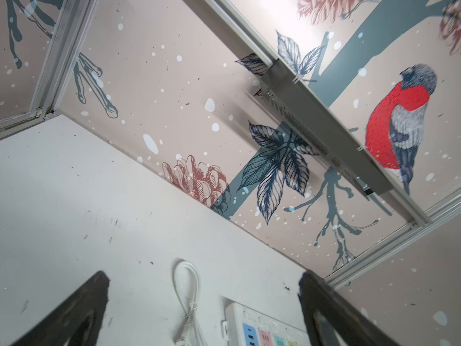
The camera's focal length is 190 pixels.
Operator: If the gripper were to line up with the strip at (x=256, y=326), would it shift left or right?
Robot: right
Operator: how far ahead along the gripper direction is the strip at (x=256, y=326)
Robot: around 14.5 centimetres
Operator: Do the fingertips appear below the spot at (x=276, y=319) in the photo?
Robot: no
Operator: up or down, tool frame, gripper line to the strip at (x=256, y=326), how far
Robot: 33.5 centimetres down
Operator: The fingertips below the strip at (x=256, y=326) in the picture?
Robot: no
